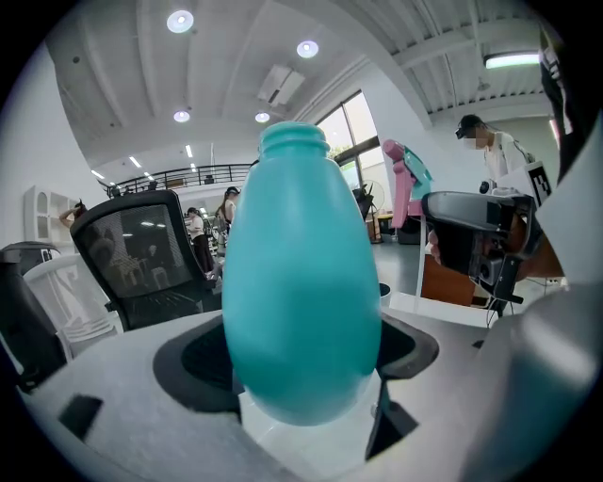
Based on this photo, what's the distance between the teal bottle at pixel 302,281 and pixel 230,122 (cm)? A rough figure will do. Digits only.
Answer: 644
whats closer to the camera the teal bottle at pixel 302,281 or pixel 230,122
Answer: teal bottle at pixel 302,281
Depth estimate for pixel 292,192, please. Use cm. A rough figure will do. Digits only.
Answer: 7
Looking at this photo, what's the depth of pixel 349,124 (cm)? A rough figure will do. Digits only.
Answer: 346
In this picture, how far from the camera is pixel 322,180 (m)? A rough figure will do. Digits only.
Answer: 0.07
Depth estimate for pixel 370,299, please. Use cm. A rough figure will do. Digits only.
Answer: 6
